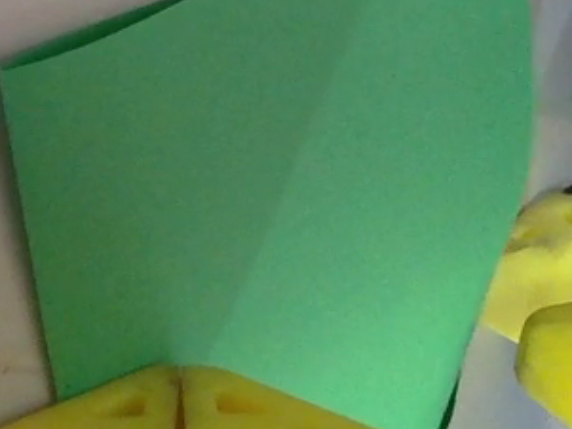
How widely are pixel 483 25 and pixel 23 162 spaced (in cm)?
9.4

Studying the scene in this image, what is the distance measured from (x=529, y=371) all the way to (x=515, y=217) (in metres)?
0.044

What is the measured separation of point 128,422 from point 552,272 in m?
0.115

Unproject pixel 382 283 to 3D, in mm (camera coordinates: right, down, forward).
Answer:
(16, 11, 133)

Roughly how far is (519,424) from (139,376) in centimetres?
17.8

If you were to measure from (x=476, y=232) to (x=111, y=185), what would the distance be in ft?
0.329

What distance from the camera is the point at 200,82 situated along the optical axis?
8.2 cm

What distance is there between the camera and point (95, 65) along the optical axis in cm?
7.0

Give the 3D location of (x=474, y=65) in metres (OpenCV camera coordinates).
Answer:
(0.033, -0.027, 0.136)

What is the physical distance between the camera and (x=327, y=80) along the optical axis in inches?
4.00

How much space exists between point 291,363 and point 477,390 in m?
0.092

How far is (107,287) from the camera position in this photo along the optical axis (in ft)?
0.265

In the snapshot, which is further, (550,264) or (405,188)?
(550,264)

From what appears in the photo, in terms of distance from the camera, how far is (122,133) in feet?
0.247

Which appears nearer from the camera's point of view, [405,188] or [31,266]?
[31,266]

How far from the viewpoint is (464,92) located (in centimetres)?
13.7

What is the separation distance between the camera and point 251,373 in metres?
0.109

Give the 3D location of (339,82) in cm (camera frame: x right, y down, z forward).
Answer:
(0.7, -1.8, 10.4)

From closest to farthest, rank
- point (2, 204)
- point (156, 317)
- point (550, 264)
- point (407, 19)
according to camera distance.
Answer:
point (2, 204), point (156, 317), point (407, 19), point (550, 264)

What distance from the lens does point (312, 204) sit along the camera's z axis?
0.354 ft

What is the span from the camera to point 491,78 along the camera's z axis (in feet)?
0.473

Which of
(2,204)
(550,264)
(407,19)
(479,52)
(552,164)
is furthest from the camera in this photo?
(552,164)

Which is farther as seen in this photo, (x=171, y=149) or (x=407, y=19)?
(x=407, y=19)
